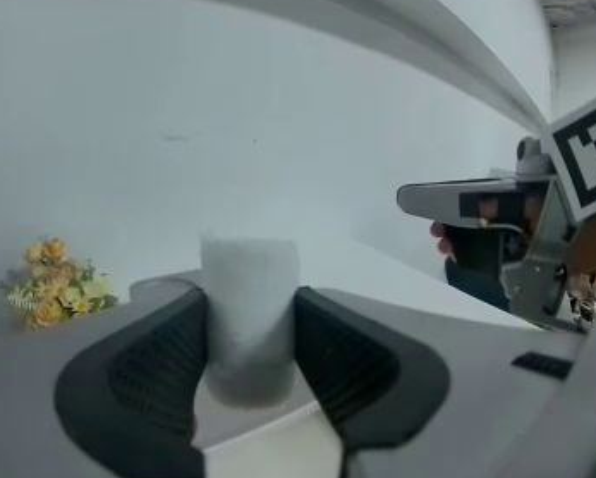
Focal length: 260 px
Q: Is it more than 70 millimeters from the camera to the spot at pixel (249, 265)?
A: Yes.
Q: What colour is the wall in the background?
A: White or pale grey
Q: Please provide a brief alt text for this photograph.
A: A gripper with dark jaws holds a pale cylindrical object, with another gripper device visible to the right.
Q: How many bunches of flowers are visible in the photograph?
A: One bunch
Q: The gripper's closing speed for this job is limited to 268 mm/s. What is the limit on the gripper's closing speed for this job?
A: The gripper's closing speed is limited to 268 mm/s.
